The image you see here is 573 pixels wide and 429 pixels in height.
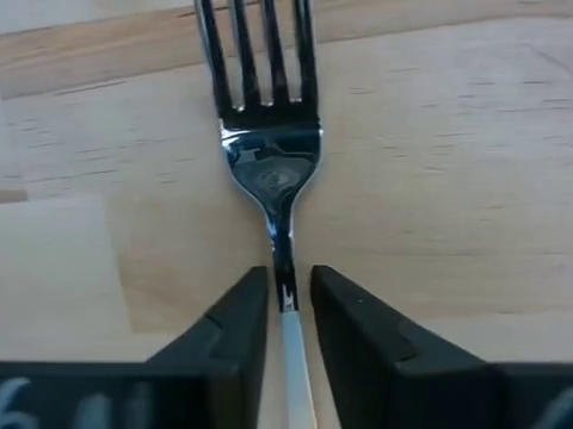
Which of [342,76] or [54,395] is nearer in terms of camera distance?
[54,395]

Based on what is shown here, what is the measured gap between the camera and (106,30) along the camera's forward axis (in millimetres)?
93

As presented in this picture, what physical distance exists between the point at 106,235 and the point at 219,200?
3.5cm

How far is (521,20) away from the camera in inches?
3.65

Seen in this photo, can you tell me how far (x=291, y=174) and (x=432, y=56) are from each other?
0.044 meters

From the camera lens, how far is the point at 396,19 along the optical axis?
9.3 centimetres

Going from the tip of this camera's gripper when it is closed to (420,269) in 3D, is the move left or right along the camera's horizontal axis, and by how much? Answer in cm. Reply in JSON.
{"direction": "right", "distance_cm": 3.5}

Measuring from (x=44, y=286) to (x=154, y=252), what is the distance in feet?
0.126

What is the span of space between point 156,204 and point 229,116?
1.30 inches

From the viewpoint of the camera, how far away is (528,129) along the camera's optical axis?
0.100 meters

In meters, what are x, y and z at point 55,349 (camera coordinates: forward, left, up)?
(0.120, 0.076, -0.044)

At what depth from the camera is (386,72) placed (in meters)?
0.096

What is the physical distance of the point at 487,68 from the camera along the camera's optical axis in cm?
9.6

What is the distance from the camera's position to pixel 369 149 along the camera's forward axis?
10.1 cm

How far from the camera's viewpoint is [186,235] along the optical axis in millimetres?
109

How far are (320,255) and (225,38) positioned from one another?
6.2 centimetres

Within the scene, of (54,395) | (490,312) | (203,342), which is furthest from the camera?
(490,312)

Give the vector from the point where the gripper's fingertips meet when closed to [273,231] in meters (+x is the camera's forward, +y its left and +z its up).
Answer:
(-0.009, 0.006, 0.016)

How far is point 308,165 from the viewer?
96 mm

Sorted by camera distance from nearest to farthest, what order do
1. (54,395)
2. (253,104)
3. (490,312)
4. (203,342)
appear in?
(54,395), (203,342), (253,104), (490,312)

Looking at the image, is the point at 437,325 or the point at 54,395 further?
the point at 437,325

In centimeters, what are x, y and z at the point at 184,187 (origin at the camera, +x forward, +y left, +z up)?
(10.5, 2.8, 0.7)

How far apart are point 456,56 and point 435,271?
5.6cm

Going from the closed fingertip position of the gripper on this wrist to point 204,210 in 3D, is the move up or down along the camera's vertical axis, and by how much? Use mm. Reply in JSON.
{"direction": "up", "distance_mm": 21}

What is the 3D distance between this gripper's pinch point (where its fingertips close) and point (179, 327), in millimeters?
39

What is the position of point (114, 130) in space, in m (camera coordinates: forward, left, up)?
(0.100, 0.046, 0.022)

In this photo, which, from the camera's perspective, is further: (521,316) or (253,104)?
(521,316)
